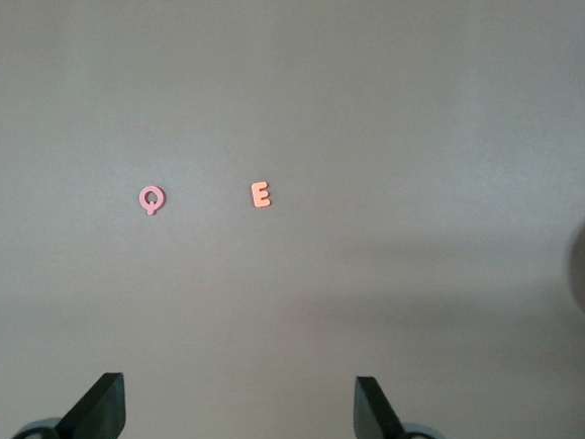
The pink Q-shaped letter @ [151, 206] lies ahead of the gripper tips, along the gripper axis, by 37 cm.
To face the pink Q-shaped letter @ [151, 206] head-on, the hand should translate 14 cm left and 8 cm up.
